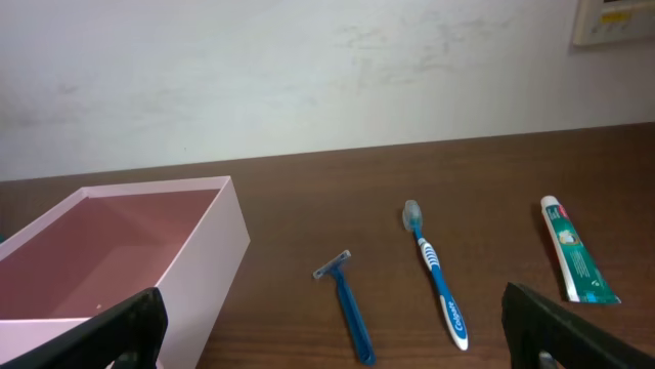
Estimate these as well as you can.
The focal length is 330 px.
**Question:** Pushing the toothpaste tube at column 587, row 288 leftward: does that bring it nearer the image centre?
Options: no | yes
**Answer:** yes

**Question:** During a left-to-right gripper sweep in the camera's view, is the toothpaste tube at column 587, row 288 reached before or after the gripper's present spot?
Options: before | after
**Answer:** after

